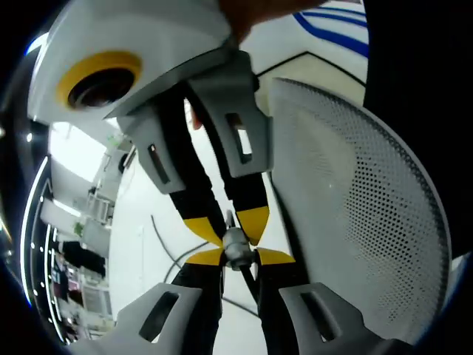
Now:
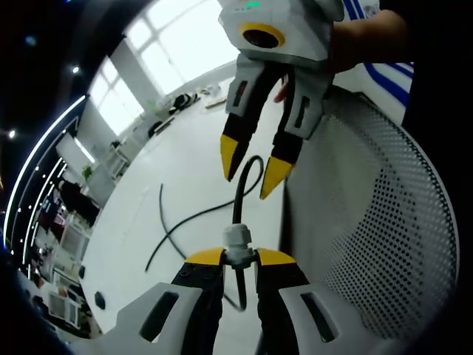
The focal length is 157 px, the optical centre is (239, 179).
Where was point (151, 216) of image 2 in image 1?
[156, 252]
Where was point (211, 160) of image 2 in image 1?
hidden
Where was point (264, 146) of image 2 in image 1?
hidden
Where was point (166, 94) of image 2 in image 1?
hidden
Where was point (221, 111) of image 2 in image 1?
hidden
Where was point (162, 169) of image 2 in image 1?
[146, 202]
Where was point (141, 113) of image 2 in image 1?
[105, 151]
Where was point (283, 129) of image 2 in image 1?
moved
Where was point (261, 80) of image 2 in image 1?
moved
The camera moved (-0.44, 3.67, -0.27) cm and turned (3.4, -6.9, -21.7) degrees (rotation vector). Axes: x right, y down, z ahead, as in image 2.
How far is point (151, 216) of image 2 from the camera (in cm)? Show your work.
Same point in image 1: (156, 252)
Lens distortion: too large to triangulate
Depth ≈ 47.7 cm
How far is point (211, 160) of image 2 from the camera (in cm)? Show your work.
Same point in image 1: hidden, so can't triangulate
Depth ≈ 53.1 cm
